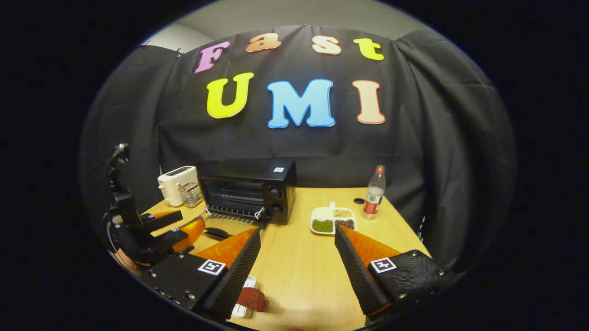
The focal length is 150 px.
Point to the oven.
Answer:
[249, 191]

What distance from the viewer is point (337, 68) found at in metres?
0.611

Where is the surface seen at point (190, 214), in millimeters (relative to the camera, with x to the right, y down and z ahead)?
(-421, 206, 459)

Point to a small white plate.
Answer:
[242, 310]

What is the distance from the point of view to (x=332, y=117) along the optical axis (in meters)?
0.678

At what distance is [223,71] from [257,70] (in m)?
0.238

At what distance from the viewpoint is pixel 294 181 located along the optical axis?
1.945 feet

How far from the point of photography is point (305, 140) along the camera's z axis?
71.4 centimetres

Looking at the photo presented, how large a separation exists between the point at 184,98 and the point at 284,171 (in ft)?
3.081

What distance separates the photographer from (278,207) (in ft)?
1.346

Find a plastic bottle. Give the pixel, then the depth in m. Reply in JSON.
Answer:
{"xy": [373, 189], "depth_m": 0.391}

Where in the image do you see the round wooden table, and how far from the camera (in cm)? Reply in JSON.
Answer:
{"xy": [299, 276], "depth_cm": 24.0}

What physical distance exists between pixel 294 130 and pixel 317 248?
58.9 centimetres

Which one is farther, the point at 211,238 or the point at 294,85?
the point at 294,85

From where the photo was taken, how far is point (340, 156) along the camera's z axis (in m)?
0.712

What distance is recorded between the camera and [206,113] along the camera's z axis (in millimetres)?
710

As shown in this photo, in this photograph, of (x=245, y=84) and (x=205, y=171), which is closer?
(x=205, y=171)

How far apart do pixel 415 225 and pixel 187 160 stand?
5.031ft

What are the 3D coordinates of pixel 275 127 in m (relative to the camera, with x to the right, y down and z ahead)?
(-0.102, -0.237, 0.712)

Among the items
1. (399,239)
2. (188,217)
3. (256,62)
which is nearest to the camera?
(399,239)

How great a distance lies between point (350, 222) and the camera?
0.403 metres
